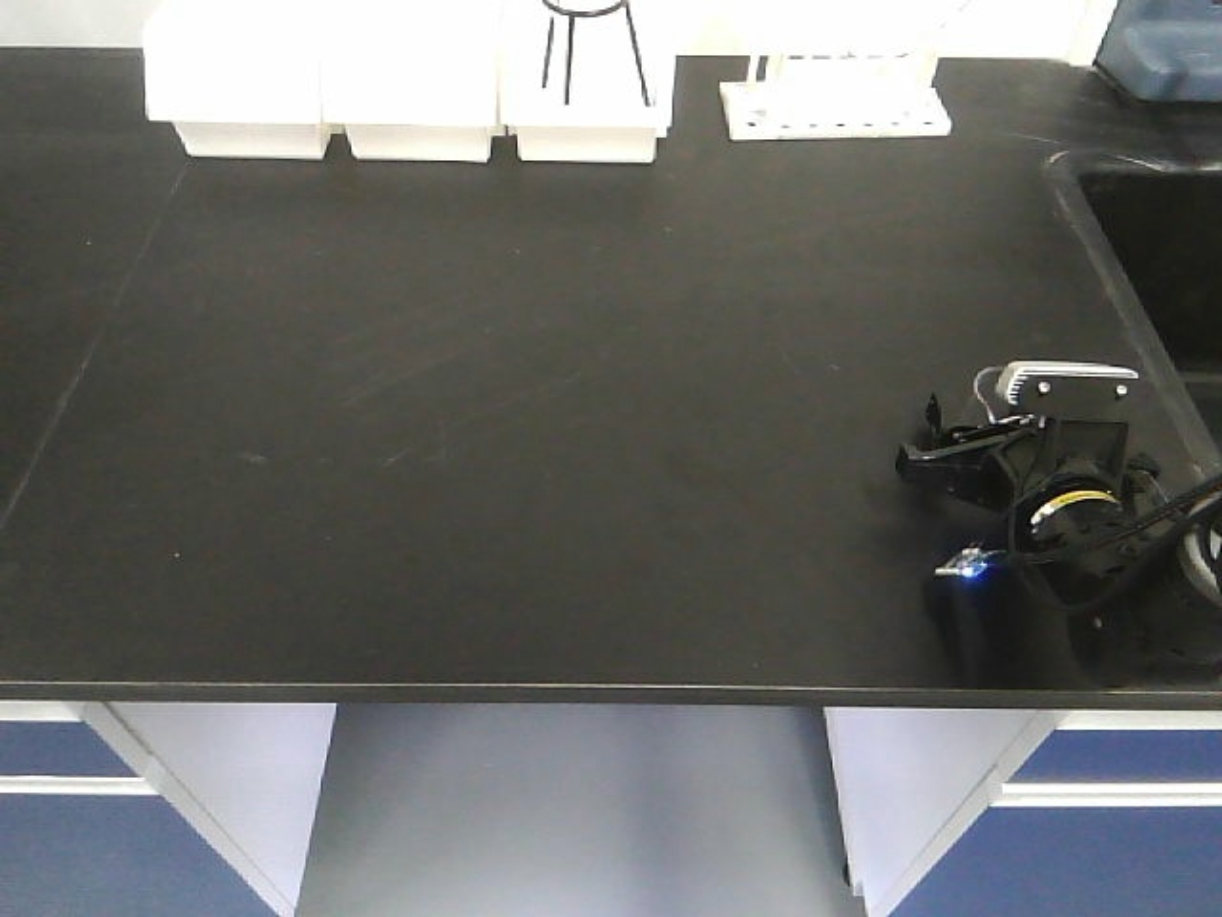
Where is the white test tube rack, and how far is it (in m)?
(799, 96), 0.936 m
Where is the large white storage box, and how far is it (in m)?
(205, 62), 0.925 m
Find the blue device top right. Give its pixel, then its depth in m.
(1150, 48), 0.948 m
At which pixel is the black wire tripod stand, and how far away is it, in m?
(632, 37), 1.013 m
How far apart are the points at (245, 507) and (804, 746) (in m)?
0.943
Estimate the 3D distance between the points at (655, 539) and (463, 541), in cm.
12.8
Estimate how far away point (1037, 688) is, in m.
0.561
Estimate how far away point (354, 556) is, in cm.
61.5
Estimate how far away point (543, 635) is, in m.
0.582
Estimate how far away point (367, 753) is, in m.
1.327
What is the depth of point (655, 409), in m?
0.701
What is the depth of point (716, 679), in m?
0.563
